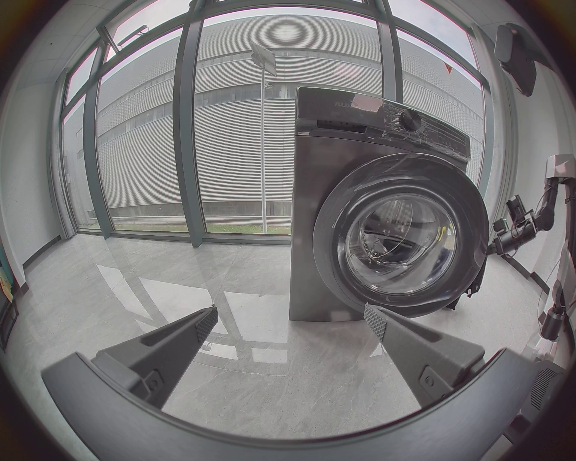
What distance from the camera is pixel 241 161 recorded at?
105.3cm

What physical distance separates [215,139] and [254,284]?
1042mm

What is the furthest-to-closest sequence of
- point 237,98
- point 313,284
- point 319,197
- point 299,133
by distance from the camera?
point 237,98, point 313,284, point 319,197, point 299,133

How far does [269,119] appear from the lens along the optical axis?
92.0 centimetres

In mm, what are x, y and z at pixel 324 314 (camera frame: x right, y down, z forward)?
(156, 360, 604)

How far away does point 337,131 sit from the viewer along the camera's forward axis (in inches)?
12.58

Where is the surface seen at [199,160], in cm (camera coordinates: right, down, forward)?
(-68.2, -54.1, 104.3)

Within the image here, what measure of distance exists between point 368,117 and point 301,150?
18.4 cm

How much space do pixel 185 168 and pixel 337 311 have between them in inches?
50.26

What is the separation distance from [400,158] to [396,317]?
417mm

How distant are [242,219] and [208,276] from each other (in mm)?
537

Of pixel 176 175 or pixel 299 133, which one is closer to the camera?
pixel 299 133

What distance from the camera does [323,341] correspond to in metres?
0.557

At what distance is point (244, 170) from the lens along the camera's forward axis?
1079 millimetres

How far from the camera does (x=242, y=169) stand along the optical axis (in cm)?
108.0

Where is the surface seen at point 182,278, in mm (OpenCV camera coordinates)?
(-672, 309, 857)

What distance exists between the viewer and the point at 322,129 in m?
0.321

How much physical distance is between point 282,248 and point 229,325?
71.7 centimetres

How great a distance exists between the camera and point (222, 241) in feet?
4.141

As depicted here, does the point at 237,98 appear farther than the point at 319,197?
Yes

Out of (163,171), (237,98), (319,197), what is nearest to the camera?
(319,197)

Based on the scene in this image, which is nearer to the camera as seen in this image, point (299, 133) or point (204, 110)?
point (299, 133)

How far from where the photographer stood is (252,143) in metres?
0.995
